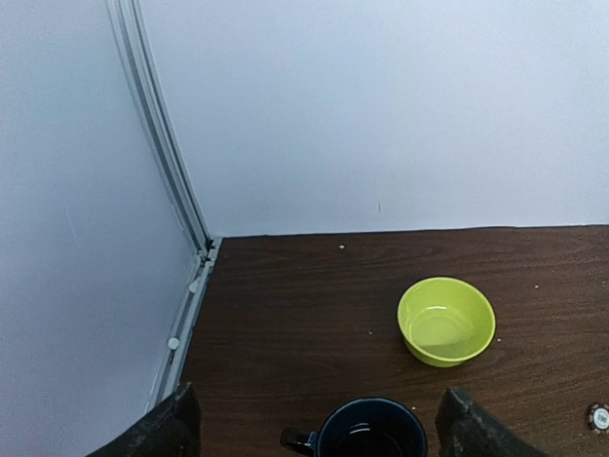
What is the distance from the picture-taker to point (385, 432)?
266 millimetres

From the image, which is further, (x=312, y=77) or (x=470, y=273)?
(x=470, y=273)

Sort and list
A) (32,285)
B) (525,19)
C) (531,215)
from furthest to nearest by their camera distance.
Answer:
(531,215)
(525,19)
(32,285)

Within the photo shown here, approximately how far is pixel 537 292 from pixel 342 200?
1.092ft

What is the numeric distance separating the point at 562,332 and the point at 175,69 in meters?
0.632

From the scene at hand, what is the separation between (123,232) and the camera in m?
0.359

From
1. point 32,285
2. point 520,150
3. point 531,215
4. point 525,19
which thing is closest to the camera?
point 32,285

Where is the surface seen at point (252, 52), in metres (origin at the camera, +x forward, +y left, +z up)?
(0.372, 0.066, 0.223)

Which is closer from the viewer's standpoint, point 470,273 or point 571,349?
point 571,349

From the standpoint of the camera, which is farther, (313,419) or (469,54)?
(469,54)

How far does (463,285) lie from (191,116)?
1.397 ft

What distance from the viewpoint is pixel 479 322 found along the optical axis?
1.100ft

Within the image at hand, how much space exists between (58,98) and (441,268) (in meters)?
0.519

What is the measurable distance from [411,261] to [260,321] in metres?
0.234

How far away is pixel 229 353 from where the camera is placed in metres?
0.383

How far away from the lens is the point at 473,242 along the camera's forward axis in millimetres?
480

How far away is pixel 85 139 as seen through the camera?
0.287 m

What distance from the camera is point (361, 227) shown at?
1.764ft

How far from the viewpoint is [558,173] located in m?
0.434

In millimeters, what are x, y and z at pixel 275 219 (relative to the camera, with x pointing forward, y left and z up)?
(542, 48, 15)

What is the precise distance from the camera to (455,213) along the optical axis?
505 millimetres

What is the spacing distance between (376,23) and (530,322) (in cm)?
43.0

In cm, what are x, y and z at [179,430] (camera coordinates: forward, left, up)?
(7.7, 3.6, -5.7)
